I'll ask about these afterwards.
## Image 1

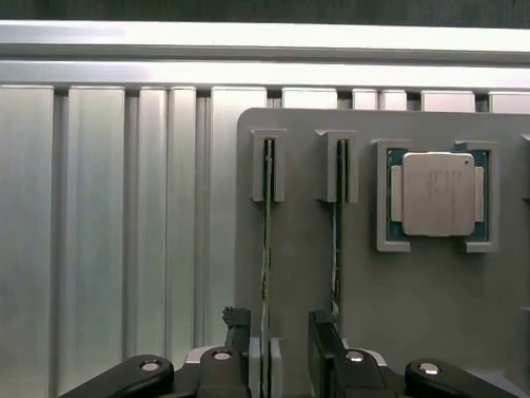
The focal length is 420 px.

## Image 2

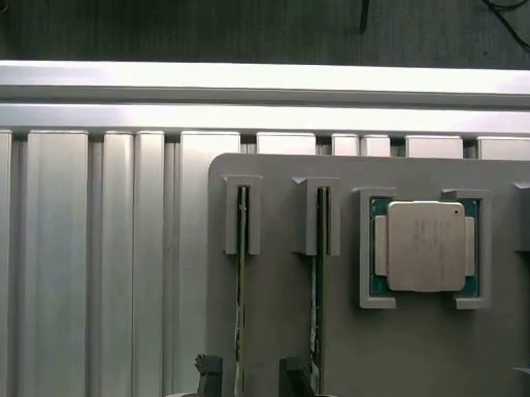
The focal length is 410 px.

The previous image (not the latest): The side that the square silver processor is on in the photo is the right.
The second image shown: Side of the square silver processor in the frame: right.
